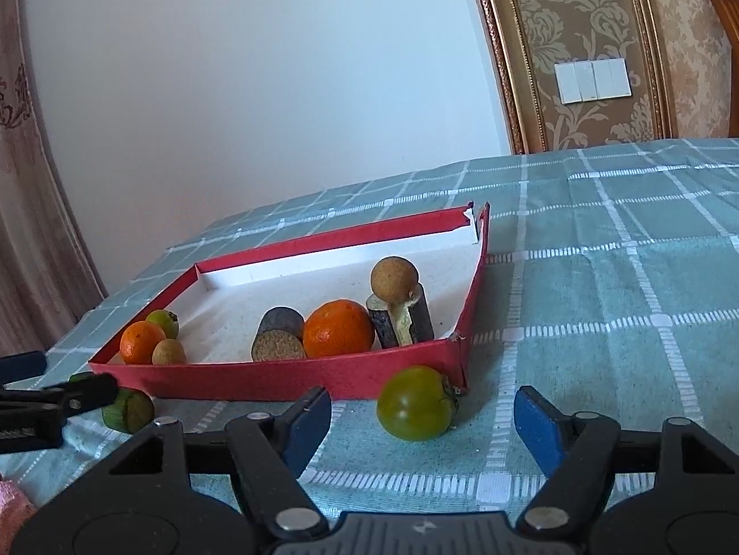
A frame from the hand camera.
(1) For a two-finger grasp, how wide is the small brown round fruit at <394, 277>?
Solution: 0.025 metres
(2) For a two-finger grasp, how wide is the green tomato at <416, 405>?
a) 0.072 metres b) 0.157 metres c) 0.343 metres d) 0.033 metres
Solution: d)
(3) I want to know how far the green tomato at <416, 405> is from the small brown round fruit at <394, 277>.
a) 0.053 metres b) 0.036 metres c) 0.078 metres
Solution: c)
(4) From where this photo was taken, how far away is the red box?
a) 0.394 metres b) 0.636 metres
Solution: a)
